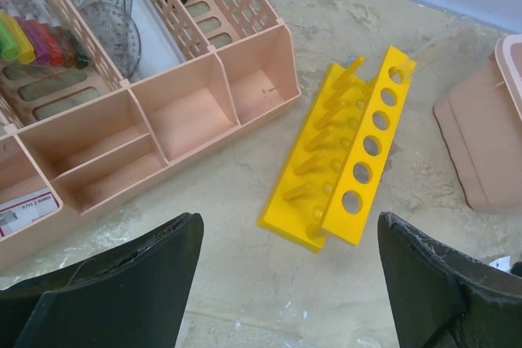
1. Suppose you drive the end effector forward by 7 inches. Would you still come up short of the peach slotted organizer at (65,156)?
No
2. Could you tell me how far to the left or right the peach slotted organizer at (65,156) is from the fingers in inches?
Left: 8.2 inches
